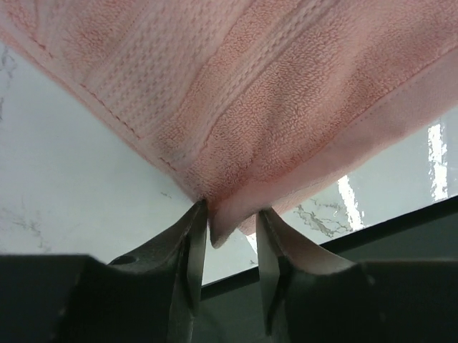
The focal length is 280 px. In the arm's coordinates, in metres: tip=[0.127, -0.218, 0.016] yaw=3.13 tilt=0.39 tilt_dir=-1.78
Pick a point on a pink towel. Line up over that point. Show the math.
Pink towel: at (256, 100)
Spot straight below the gripper: (230, 207)
Gap right in the picture ≈ 0.013 m
Gap up in the picture ≈ 0.056 m
Picture right, in the arm's axes = (cos(yaw), sin(yaw)) = (cos(3.13), sin(3.13)) = (-1.000, 0.012)
Picture up, in the arm's axes = (-sin(yaw), cos(yaw)) = (-0.012, -1.000)
Move = gap right · picture right + gap up · picture up = 0.013 · (-1.000, 0.012) + 0.056 · (-0.012, -1.000) = (-0.014, -0.056) m
Goal = tip + move = (0.127, -0.218) + (-0.014, -0.056) = (0.113, -0.274) m
Length of the move = √((-0.014)² + (-0.056)²) = 0.058 m
Lined up already (within 0.02 m)? 0.058 ≥ 0.02, so no
